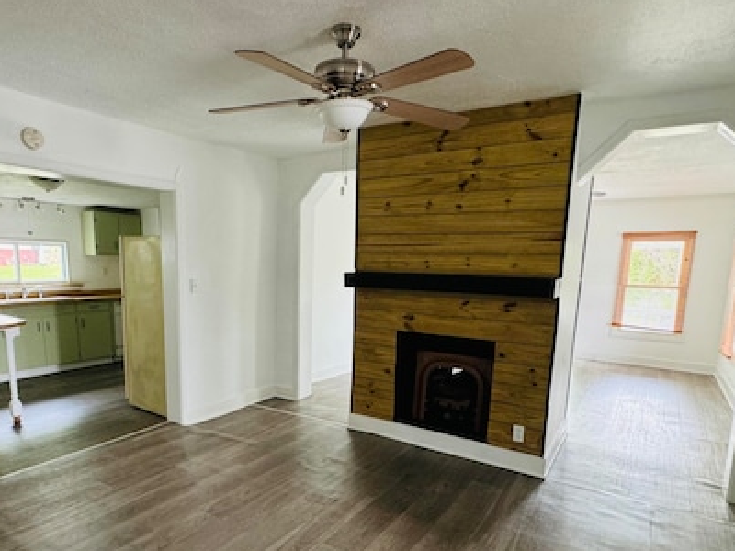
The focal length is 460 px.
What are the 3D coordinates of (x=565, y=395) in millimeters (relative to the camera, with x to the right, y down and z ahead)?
(1637, 1053, 3975)

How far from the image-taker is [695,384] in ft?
20.7

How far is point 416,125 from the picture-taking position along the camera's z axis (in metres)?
3.74

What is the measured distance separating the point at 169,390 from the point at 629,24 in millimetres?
4021

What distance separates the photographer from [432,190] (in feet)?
12.1

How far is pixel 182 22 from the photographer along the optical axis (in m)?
2.15

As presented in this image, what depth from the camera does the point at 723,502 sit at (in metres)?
3.03

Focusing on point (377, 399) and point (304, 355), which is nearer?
point (377, 399)

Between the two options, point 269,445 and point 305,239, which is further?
point 305,239

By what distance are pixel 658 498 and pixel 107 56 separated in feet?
13.7

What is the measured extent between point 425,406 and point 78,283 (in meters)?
5.48

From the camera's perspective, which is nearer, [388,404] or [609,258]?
[388,404]

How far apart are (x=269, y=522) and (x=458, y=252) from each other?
227 cm

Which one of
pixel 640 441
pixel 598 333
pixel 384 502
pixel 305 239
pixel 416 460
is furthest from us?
pixel 598 333

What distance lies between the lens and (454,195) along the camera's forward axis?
3.58m

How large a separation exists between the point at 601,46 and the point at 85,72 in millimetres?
2698

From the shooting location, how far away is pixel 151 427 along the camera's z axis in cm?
385

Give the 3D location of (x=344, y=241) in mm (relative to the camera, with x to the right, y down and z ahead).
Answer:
(-350, -392, 6289)

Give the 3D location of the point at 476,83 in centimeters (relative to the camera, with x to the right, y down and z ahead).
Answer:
(61, -108, 299)

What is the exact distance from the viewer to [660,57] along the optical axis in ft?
8.78

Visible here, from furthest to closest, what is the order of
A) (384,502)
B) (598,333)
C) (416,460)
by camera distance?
(598,333) > (416,460) > (384,502)

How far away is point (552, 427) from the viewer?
11.3 ft

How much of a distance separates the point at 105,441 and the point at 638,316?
7.59 metres
